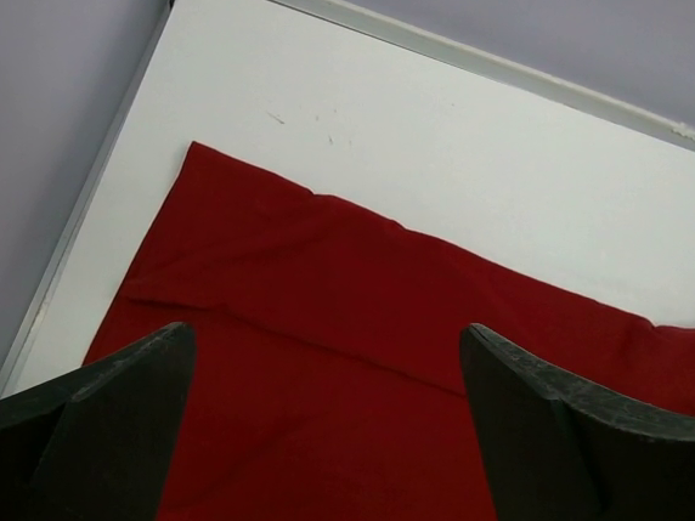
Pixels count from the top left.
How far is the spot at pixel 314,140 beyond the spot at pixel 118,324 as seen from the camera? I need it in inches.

That's about 3.6 inches.

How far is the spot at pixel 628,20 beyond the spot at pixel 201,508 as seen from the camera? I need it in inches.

That's about 5.2 inches.

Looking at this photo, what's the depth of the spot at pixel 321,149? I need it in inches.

That's 18.1 inches.

